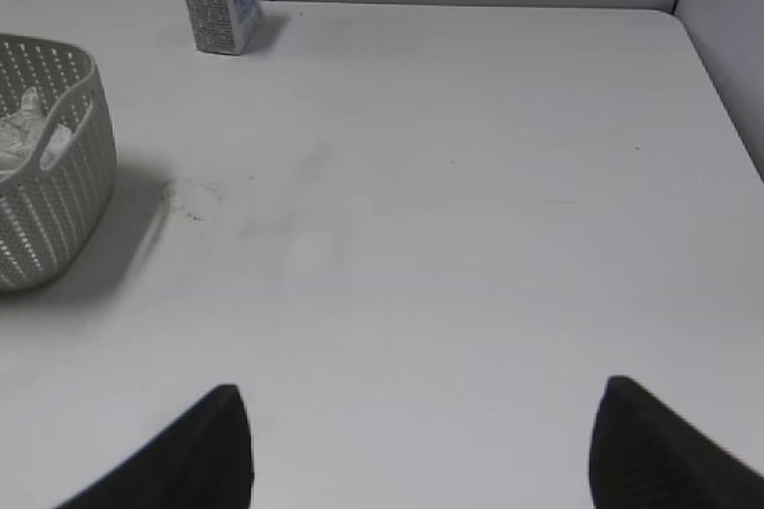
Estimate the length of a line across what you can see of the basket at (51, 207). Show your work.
Actual span ≈ 14.7 cm
Edge pixels: (58, 43), (58, 274)
Apparent span = 274 − 43 = 231 px
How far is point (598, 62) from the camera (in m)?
0.572
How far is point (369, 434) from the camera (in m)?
0.344
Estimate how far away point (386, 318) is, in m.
0.393
